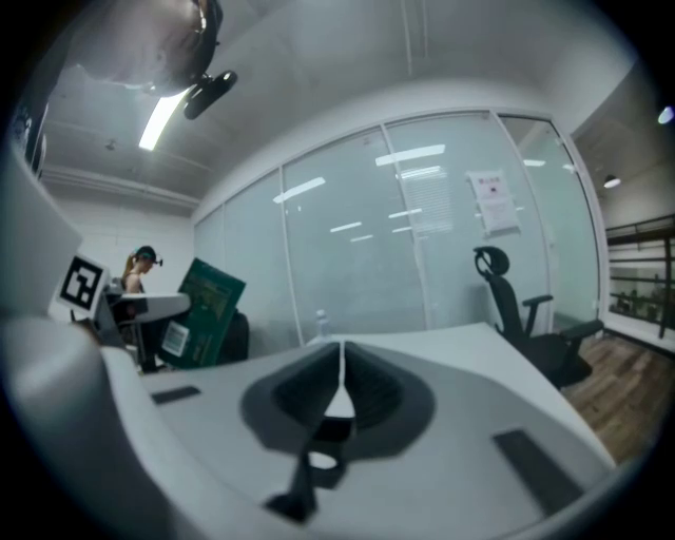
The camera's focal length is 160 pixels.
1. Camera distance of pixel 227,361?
0.68 meters
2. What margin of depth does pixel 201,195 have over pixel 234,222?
0.49 meters
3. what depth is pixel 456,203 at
0.93 meters
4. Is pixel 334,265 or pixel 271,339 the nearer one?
pixel 334,265
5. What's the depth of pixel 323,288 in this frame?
1.29 meters
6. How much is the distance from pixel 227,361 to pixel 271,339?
0.89 meters
